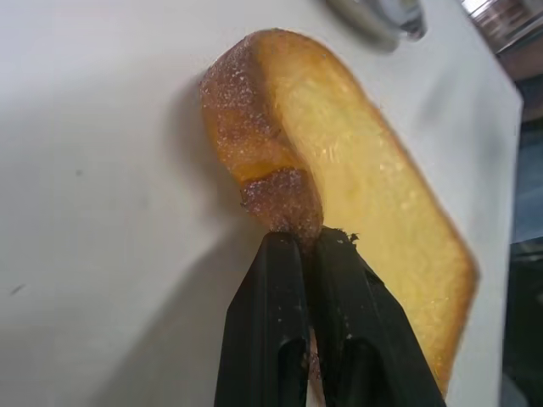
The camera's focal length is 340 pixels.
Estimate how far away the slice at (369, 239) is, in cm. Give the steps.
Real span: about 13.6 cm
Edges: (231, 48), (453, 355)
Span in pixels = sqrt((453 - 231)^2 + (355 - 48)^2) = 379 px
Distance = focal length * real span / span in pixels = 340 * 13.6 / 379 = 12.2 cm
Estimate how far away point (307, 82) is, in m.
0.123
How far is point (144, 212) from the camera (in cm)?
9.0
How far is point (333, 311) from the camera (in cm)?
6.5
